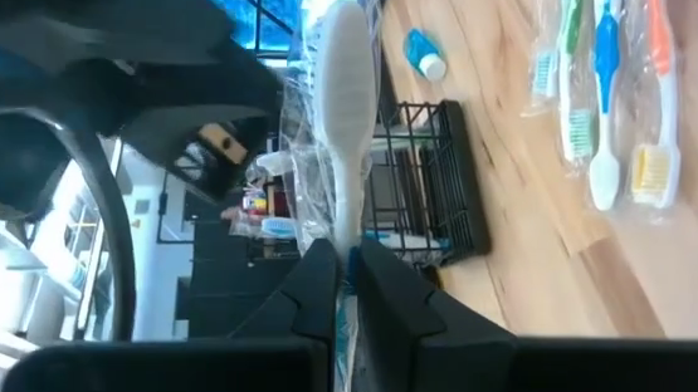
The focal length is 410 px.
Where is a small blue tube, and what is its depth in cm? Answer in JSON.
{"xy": [421, 57], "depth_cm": 45.4}
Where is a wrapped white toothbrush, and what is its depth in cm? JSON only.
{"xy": [342, 256], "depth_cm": 9.5}
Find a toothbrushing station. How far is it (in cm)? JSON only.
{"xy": [425, 182], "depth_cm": 44.0}
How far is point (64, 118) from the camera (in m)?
0.148
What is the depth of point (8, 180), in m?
0.152
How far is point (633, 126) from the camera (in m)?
0.219
